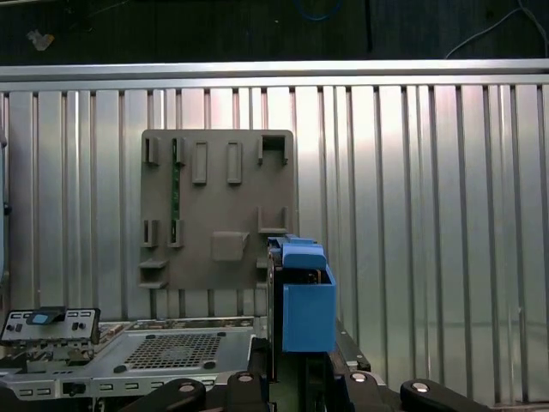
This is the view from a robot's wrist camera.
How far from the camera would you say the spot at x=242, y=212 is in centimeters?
45.7 cm

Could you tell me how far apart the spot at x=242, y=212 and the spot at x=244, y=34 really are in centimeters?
107.7 cm

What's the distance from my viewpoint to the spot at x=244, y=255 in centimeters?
46.0 cm

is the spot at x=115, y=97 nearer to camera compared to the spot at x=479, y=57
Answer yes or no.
yes

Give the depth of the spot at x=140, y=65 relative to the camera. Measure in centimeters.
46.8 cm

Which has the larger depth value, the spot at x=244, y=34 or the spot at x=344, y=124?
the spot at x=244, y=34

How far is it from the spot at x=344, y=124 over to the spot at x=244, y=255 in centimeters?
22.7 cm

